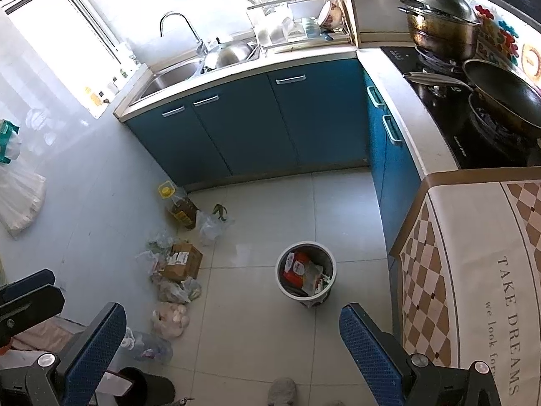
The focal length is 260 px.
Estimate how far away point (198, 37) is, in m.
1.171
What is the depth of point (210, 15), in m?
1.050
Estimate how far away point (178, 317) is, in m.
1.315
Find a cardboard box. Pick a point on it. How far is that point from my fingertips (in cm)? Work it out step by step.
Where the fingertips would meet: at (235, 298), depth ≈ 12.9 cm
Cardboard box: at (184, 261), depth ≈ 137.2 cm
Ahead = object depth - fingertip depth = 137.2 - 12.9 = 124.3 cm
Right of the fingertips ≈ -26.7 cm
Down from the fingertips ≈ 14.5 cm
Straight-line distance = √(ahead² + right² + down²) = √(124.3² + (-26.7)² + 14.5²) = 128.0 cm
